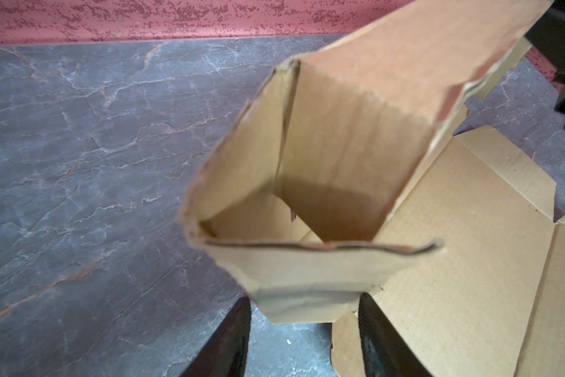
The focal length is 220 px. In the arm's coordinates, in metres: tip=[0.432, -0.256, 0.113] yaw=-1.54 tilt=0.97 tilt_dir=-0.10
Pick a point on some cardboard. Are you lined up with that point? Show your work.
Cardboard: pixel (329, 148)
Going straight down, the gripper lands at: (282, 306)
Gap right in the image ≈ -0.002 m
Gap up in the image ≈ 0.041 m
Image right, in the arm's axes = (cos(yaw), sin(yaw)) = (cos(-1.54), sin(-1.54)) = (0.031, -1.000)
Image up, in the arm's axes = (-sin(yaw), cos(yaw)) = (1.000, 0.031)
Move = gap right × image right + gap up × image up = -0.002 × (0.031, -1.000) + 0.041 × (1.000, 0.031) = (0.041, 0.003) m
Target = tip + move = (0.432, -0.256) + (0.041, 0.003) = (0.473, -0.253) m
Distance to move = √(0.041² + 0.003²) = 0.041 m
Lined up (within 0.02 m)? 0.041 ≥ 0.02, so no
